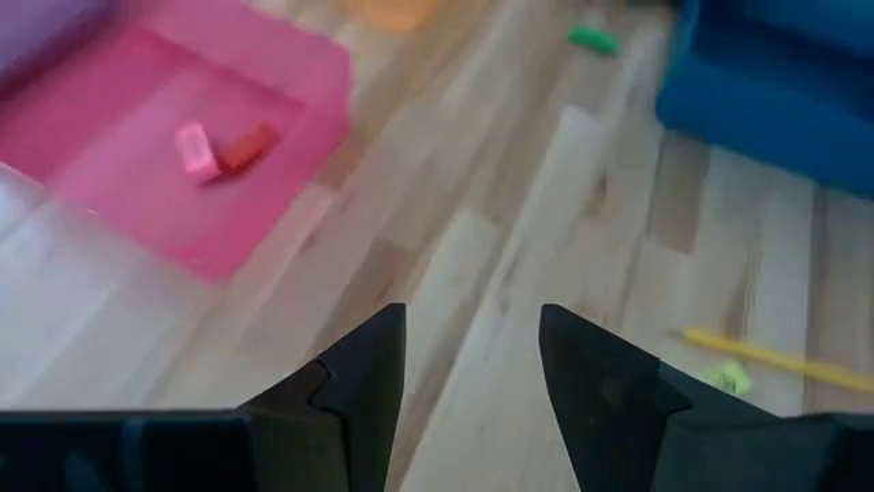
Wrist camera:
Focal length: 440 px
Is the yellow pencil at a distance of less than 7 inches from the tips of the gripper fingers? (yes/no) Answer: no
